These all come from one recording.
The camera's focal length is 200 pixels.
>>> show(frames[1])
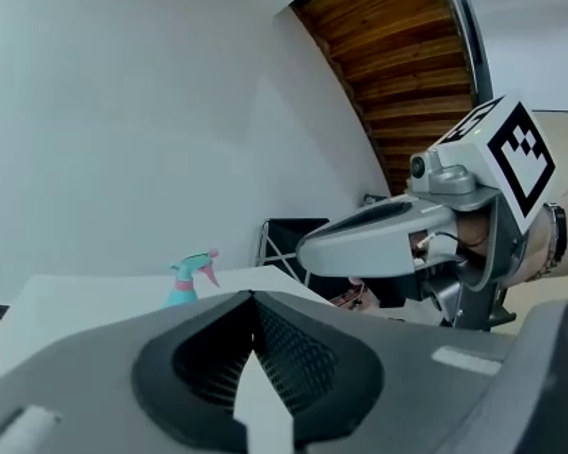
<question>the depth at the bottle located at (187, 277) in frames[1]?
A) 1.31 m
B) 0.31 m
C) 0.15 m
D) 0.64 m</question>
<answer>B)</answer>
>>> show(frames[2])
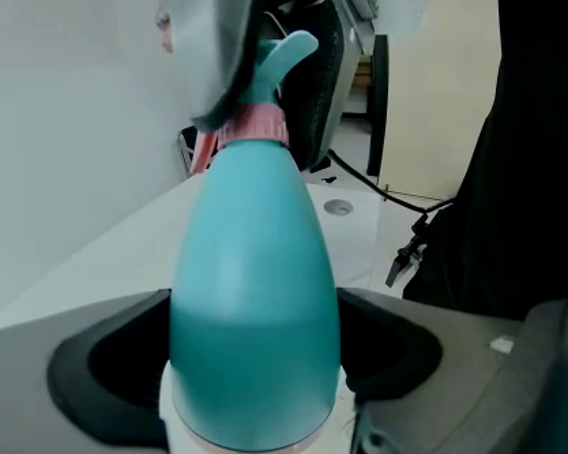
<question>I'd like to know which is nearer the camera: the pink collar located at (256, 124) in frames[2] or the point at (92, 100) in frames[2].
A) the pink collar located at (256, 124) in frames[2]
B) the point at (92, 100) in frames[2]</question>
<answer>A)</answer>
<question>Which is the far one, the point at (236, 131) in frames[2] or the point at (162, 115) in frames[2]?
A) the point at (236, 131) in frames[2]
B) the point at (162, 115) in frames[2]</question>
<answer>B)</answer>
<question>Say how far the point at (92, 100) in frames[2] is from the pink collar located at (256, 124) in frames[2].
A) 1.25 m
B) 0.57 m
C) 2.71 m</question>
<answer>A)</answer>
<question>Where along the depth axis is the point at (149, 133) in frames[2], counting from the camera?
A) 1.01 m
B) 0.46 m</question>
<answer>A)</answer>
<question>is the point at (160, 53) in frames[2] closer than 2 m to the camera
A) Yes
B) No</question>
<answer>A)</answer>
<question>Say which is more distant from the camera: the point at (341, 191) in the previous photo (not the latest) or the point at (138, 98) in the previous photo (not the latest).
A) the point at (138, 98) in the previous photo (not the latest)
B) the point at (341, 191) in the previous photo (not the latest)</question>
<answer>B)</answer>
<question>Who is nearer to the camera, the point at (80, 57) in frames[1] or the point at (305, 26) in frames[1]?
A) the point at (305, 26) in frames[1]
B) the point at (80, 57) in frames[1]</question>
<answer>B)</answer>
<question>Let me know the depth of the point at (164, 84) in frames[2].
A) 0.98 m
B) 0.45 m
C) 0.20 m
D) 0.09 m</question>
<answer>A)</answer>
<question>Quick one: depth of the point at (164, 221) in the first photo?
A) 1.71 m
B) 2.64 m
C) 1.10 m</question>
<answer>C)</answer>
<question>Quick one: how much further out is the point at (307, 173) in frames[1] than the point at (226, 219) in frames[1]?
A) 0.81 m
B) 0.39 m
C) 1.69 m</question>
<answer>B)</answer>
